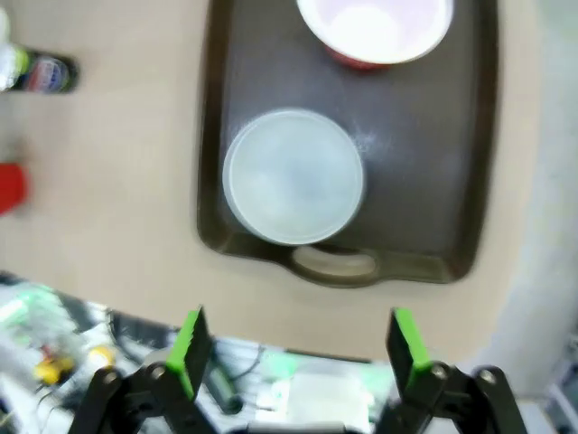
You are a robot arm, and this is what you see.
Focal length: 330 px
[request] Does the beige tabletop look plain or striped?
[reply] Plain
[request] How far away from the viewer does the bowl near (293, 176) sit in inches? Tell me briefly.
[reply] 12.5 inches from the camera.
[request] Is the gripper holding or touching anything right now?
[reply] No, the gripper is open and isn't holding or touching anything.
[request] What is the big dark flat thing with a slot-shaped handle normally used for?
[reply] It is a tray, normally used for carrying or serving food and dishes.
